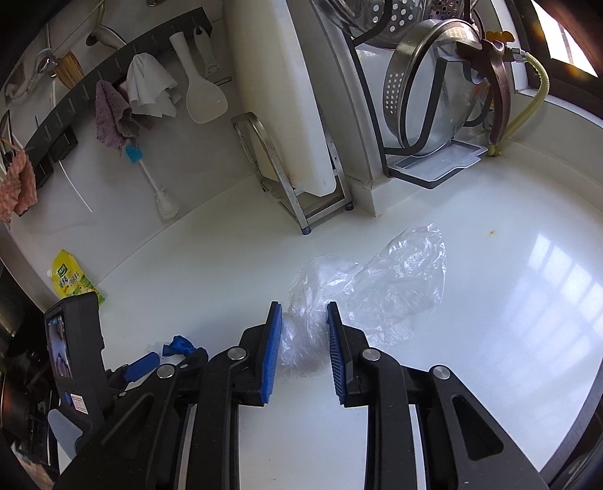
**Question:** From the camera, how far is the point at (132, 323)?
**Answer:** 302 mm

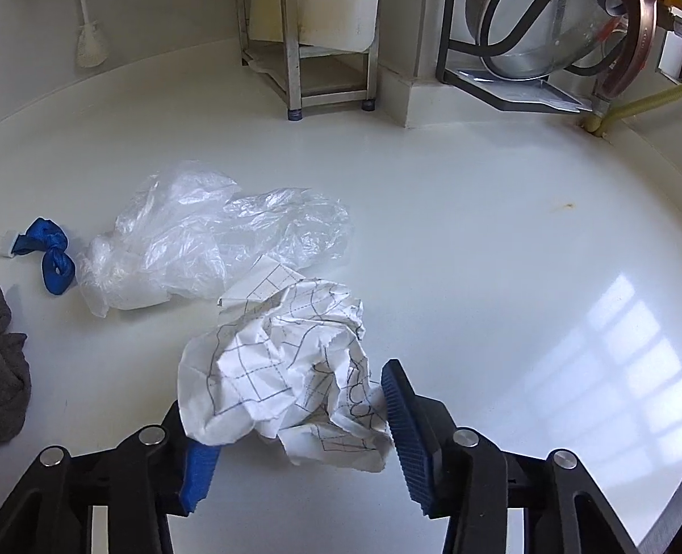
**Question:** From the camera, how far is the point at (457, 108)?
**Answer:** 274 mm

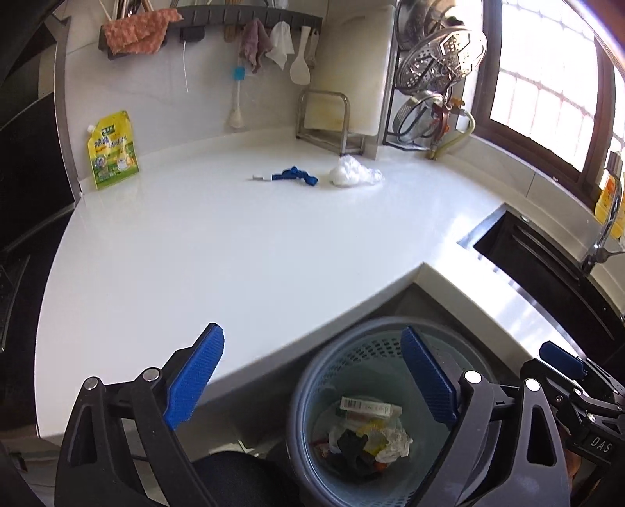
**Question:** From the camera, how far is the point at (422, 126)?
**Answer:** 570 mm

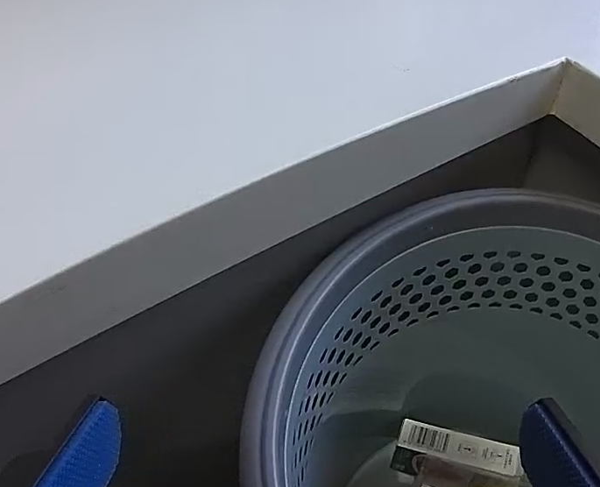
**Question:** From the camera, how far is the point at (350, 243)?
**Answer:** 247 mm

